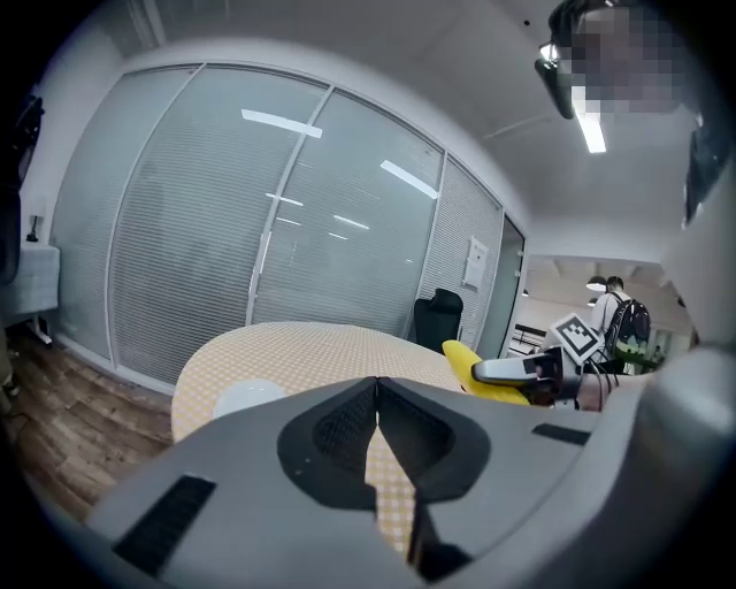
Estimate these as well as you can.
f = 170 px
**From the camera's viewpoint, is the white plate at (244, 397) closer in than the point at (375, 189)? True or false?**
true

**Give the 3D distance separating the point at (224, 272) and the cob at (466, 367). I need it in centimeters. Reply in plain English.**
From the point at (224, 272) to the cob at (466, 367) it is 108.7 centimetres.

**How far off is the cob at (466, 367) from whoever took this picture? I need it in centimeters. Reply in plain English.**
The camera is separated from the cob at (466, 367) by 19.8 centimetres.

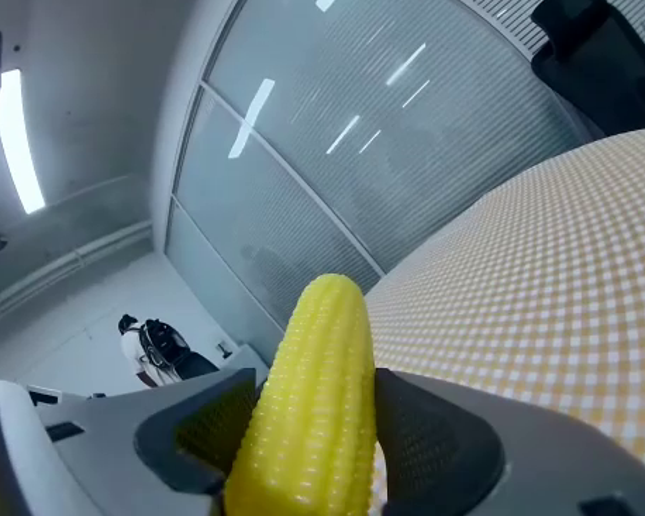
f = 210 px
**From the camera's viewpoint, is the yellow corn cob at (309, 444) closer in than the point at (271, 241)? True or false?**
true

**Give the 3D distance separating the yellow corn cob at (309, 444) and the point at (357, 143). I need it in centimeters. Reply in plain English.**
From the yellow corn cob at (309, 444) to the point at (357, 143) it is 100.3 centimetres.

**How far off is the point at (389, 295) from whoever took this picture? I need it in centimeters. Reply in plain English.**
The camera is separated from the point at (389, 295) by 62.6 centimetres.

